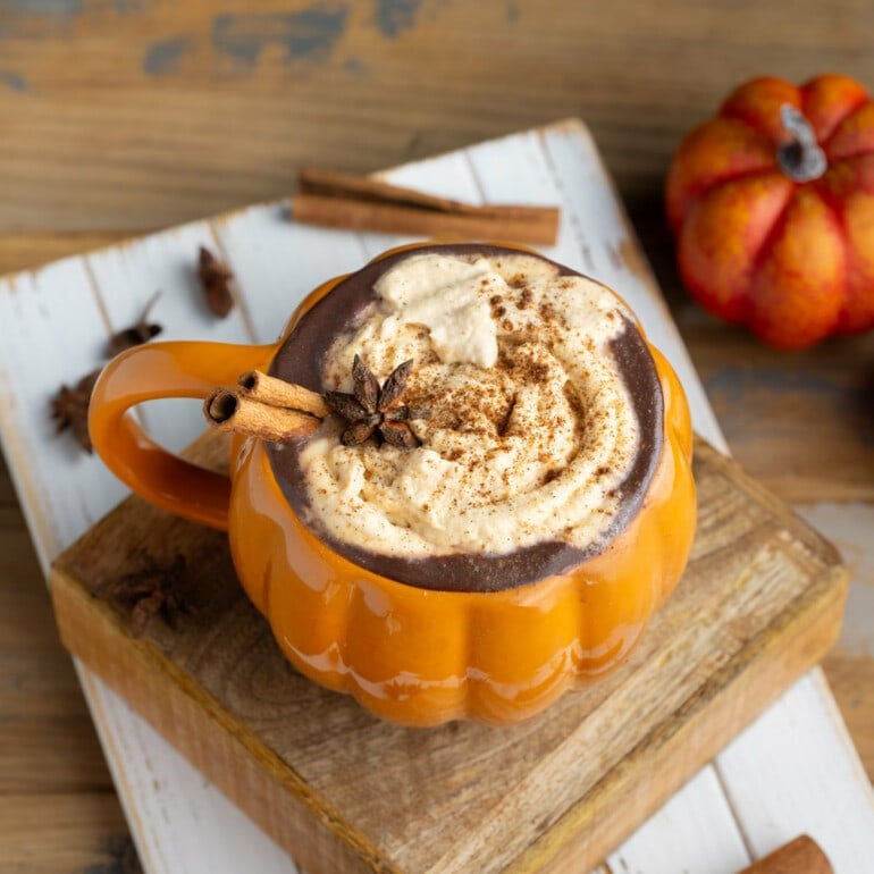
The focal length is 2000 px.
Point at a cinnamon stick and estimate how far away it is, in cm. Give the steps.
Location: (412, 211)
Edge pixels: (296, 195), (557, 229)
Span in pixels = sqrt((557 - 296)^2 + (229 - 195)^2) = 263 px
Physical span ≈ 8.1 cm
Depth = focal length * physical span / span in pixels = 2000 * 8.1 / 263 = 61.6 cm
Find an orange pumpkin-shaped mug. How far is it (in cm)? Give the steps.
Location: (453, 507)
Edge pixels: (94, 435), (694, 517)
Span in pixels = sqrt((694 - 94)^2 + (517 - 435)^2) = 606 px
Physical span ≈ 13.9 cm
Depth = focal length * physical span / span in pixels = 2000 * 13.9 / 606 = 45.9 cm
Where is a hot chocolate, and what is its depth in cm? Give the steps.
Location: (486, 421)
Edge pixels: (271, 445), (660, 404)
Span in pixels = sqrt((660 - 271)^2 + (445 - 404)^2) = 391 px
Physical span ≈ 8.9 cm
Depth = focal length * physical span / span in pixels = 2000 * 8.9 / 391 = 45.5 cm
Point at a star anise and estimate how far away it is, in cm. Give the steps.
Location: (376, 408)
Edge pixels: (327, 392), (419, 440)
Span in pixels = sqrt((419 - 327)^2 + (440 - 392)^2) = 104 px
Physical span ≈ 2.3 cm
Depth = focal length * physical span / span in pixels = 2000 * 2.3 / 104 = 44.2 cm
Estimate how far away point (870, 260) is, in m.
0.588
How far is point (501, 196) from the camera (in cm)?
62.3
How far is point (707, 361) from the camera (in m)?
0.639
